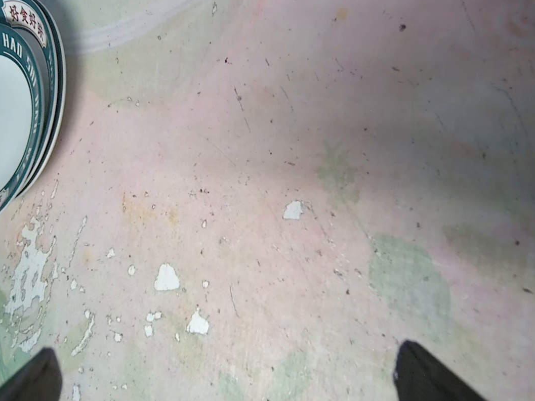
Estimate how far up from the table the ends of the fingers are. 10.8 centimeters
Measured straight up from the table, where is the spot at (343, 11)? 0.0 centimeters
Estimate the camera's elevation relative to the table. 19.4 centimeters
